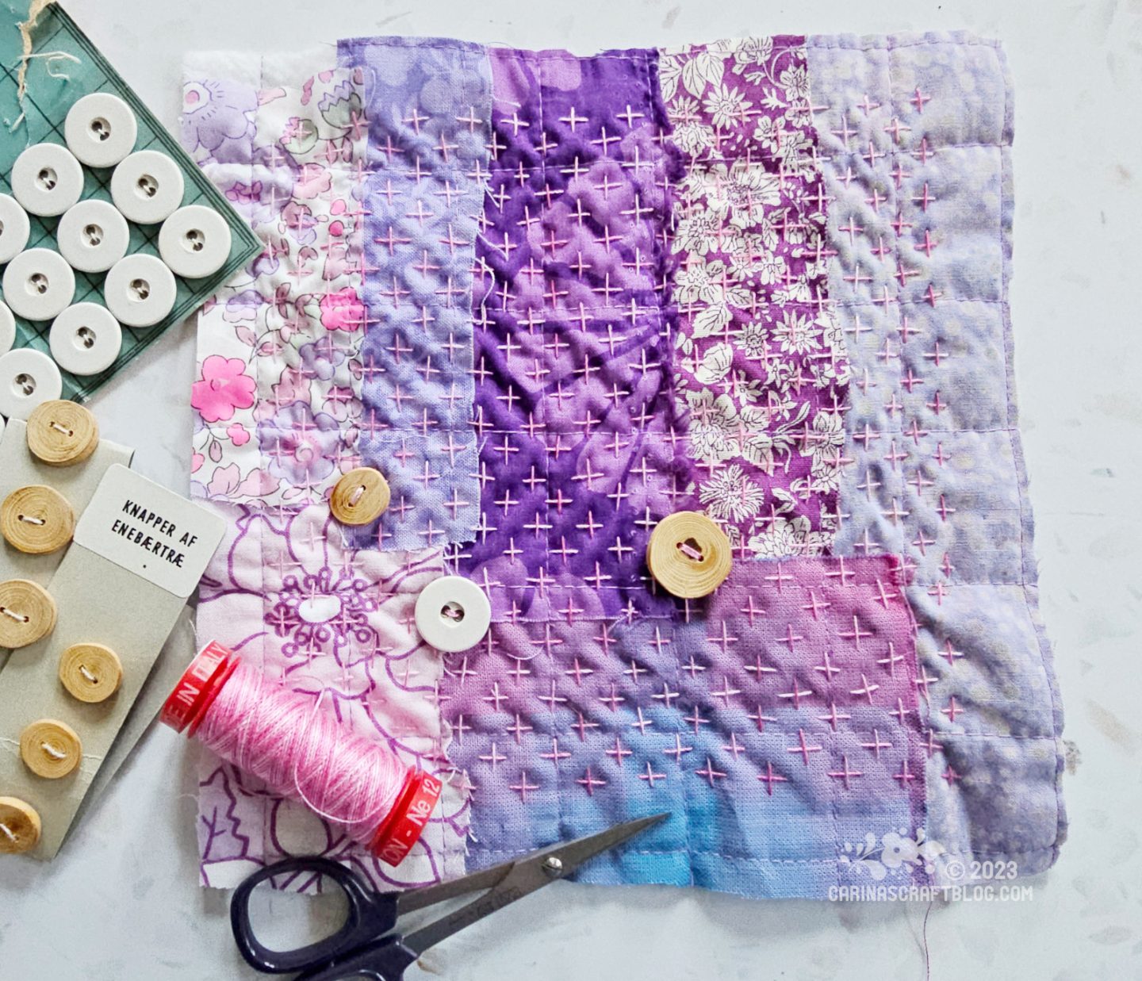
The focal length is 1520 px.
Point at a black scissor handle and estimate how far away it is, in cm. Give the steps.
Location: (328, 949)
Endpoints: (234, 932), (395, 905)
Span in pixels = √((395 − 234)² + (932 − 905)²) = 163 px
Real span ≈ 3.2 cm
Depth = focal length × real span / span in pixels = 1520 × 3.2 / 163 = 29.8 cm
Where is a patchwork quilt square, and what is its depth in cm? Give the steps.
Location: (615, 411)
Endpoints: (232, 55), (1020, 871)
Span in pixels = √((1020 − 232)² + (871 − 55)²) = 1134 px
Real span ≈ 23.5 cm
Depth = focal length × real span / span in pixels = 1520 × 23.5 / 1134 = 31.5 cm
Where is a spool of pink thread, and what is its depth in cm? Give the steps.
Location: (303, 752)
Endpoints: (182, 679), (423, 827)
Span in pixels = √((423 − 182)² + (827 − 679)²) = 283 px
Real span ≈ 5.5 cm
Depth = focal length × real span / span in pixels = 1520 × 5.5 / 283 = 29.5 cm
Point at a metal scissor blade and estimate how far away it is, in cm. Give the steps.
Location: (524, 879)
Endpoints: (404, 941), (668, 814)
Span in pixels = √((668 − 404)² + (941 − 814)²) = 293 px
Real span ≈ 5.8 cm
Depth = focal length × real span / span in pixels = 1520 × 5.8 / 293 = 30.1 cm
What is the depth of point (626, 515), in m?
0.315
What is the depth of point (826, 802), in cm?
31.0
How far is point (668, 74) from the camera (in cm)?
32.3
